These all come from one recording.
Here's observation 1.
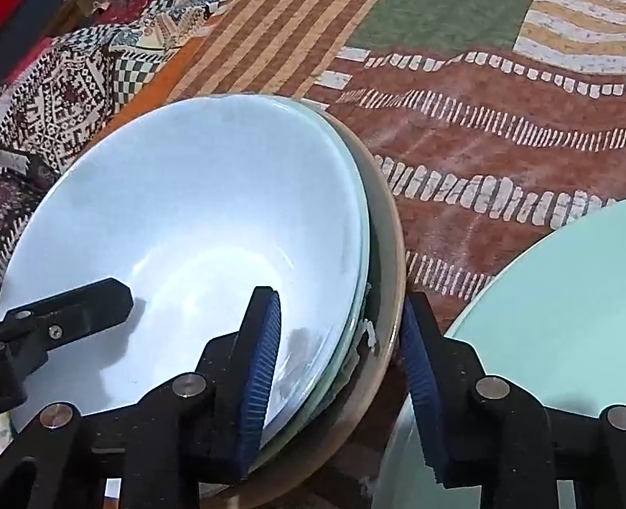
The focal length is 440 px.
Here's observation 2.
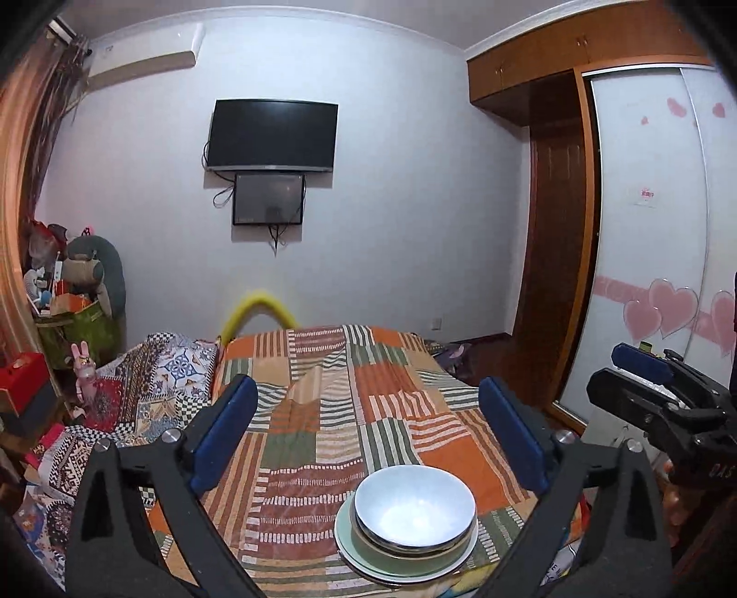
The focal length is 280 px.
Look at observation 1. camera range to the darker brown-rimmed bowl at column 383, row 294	0.115 metres.
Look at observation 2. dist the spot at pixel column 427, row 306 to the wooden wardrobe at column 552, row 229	1.237 metres.
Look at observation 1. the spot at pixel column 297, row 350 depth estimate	0.143 metres.
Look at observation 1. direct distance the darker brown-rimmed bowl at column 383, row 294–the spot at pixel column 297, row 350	0.042 metres.
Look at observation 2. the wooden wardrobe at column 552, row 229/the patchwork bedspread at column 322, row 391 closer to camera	The patchwork bedspread.
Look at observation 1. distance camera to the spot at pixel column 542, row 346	0.116 metres.
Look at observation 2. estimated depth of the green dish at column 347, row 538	0.264 metres.
